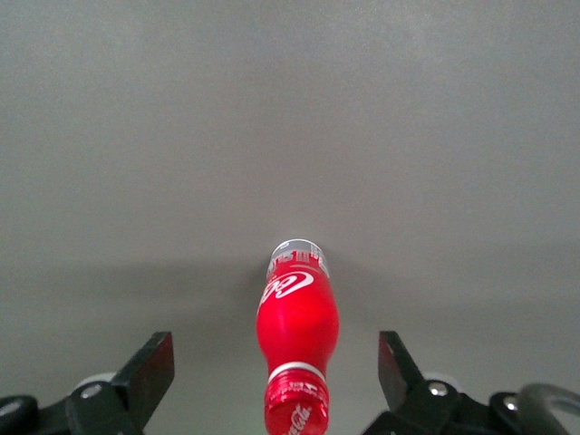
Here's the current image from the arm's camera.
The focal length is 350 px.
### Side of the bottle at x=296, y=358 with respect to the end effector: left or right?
right

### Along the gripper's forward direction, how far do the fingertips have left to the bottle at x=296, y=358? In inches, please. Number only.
0.4

